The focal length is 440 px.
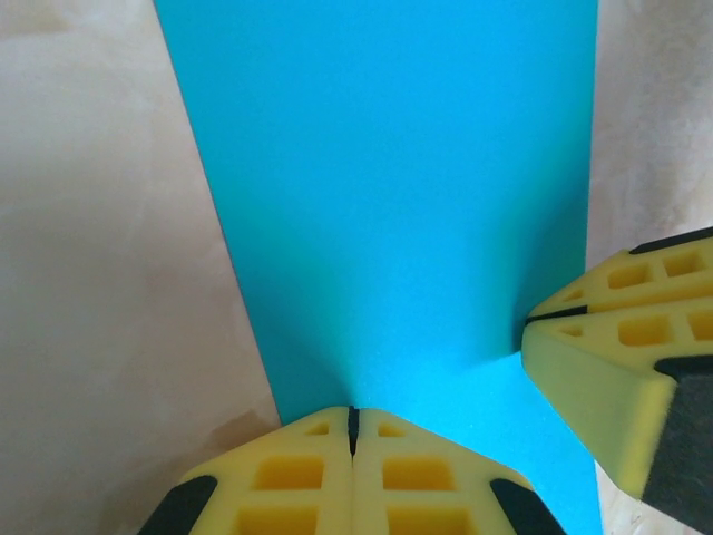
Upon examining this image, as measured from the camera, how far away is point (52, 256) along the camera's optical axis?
59 millimetres

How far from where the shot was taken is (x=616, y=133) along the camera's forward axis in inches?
5.30

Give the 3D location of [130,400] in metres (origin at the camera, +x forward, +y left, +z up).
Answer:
(0.069, 0.034, -0.020)

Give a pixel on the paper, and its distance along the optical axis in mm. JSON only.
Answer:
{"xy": [390, 201], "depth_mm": 91}

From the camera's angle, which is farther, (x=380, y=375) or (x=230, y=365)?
(x=380, y=375)

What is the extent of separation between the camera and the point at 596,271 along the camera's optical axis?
0.401 feet

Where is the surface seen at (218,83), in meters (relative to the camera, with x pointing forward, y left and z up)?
(0.068, 0.020, 0.029)

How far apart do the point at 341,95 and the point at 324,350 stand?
0.05 meters

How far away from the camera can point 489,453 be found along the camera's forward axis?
0.12 metres

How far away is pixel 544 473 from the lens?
0.14 meters

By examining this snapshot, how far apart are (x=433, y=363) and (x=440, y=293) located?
1.7cm

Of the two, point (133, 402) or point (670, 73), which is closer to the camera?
point (133, 402)

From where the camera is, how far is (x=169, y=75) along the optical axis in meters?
0.06

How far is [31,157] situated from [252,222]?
0.104 feet

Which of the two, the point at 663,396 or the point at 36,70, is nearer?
the point at 36,70

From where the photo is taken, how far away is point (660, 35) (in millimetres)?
139

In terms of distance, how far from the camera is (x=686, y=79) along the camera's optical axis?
0.506 ft
